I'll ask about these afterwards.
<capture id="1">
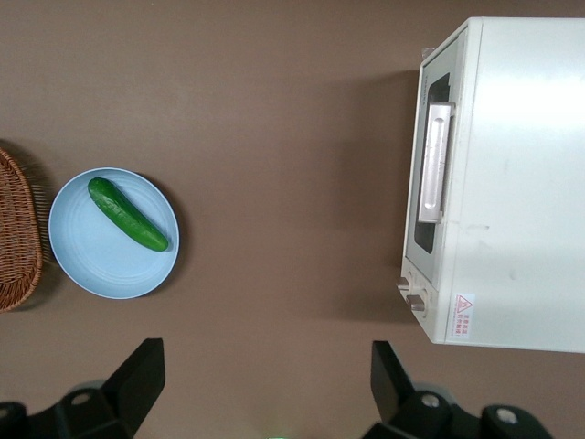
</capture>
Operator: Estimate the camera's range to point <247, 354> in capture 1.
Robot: About 64cm
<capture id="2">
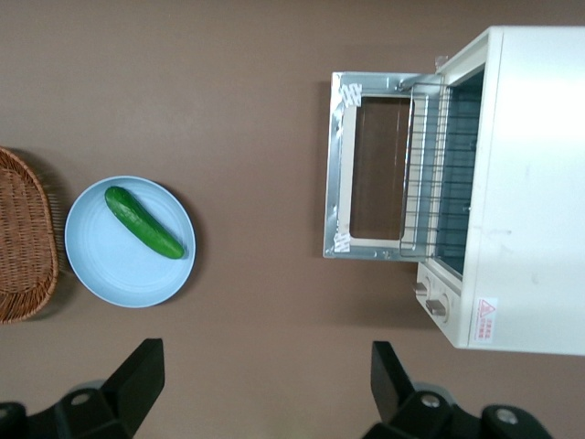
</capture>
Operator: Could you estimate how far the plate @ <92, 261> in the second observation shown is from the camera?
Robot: About 61cm
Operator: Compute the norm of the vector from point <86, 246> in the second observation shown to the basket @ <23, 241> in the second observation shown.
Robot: About 12cm
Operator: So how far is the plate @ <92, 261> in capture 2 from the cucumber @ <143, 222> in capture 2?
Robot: About 13cm
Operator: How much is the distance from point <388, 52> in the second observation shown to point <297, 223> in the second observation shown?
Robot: About 31cm
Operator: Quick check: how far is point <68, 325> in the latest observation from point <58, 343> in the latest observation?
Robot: About 4cm
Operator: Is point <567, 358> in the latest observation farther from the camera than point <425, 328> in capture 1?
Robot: Yes
